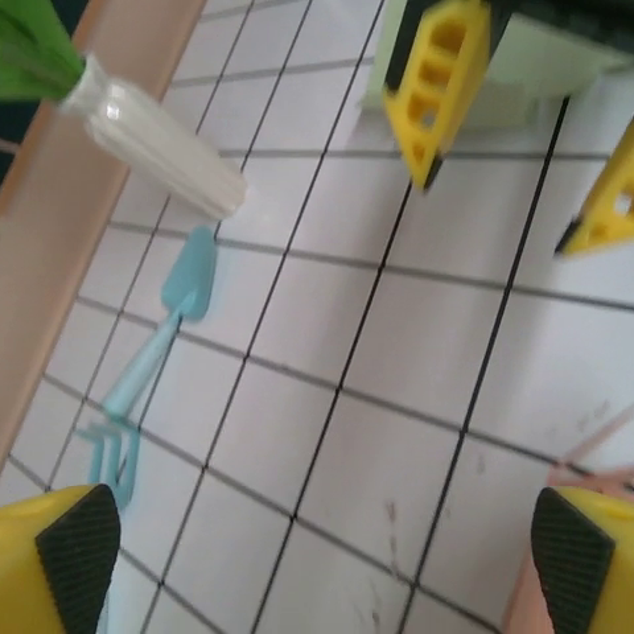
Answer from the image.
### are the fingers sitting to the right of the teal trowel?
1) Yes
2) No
1

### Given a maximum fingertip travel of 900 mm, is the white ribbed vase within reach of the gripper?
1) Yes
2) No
1

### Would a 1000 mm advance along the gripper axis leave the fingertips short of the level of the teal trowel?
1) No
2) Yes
1

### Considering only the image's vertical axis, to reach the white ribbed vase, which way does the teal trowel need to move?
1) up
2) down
1

